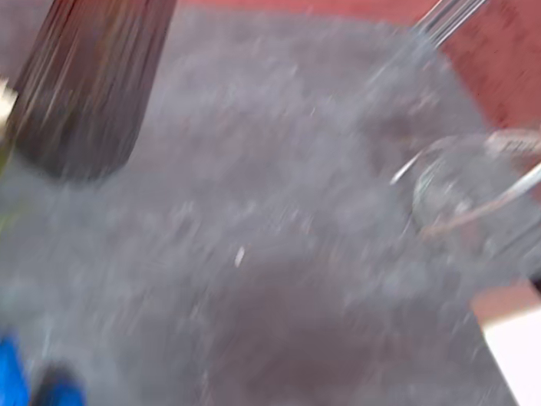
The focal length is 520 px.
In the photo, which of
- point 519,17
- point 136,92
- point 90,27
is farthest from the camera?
point 519,17

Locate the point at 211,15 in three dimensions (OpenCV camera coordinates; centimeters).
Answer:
(-7.0, -19.9, 58.0)

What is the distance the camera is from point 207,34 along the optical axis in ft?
1.833

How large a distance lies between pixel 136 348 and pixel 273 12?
0.435 metres

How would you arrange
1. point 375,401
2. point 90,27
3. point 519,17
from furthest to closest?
1. point 519,17
2. point 375,401
3. point 90,27

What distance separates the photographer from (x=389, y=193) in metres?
0.592

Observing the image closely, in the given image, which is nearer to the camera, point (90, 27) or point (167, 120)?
point (90, 27)

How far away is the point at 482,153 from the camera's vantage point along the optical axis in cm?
53.9

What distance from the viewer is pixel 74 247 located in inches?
14.21

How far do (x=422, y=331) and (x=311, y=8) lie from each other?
41.3cm

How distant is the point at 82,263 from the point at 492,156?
0.378 meters

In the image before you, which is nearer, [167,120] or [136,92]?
[136,92]

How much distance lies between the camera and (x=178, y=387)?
0.362 meters

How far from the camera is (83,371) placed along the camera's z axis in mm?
328

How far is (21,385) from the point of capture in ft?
0.829

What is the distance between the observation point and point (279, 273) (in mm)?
459

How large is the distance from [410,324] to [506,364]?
33.4 cm

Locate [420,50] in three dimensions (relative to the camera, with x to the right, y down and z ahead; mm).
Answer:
(193, -199, 782)

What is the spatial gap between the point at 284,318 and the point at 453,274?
218 millimetres

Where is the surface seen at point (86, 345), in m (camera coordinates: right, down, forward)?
(-0.126, 0.091, 0.336)

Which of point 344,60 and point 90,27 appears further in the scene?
point 344,60

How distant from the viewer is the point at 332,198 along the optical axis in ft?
1.774

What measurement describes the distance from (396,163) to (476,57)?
0.312 meters
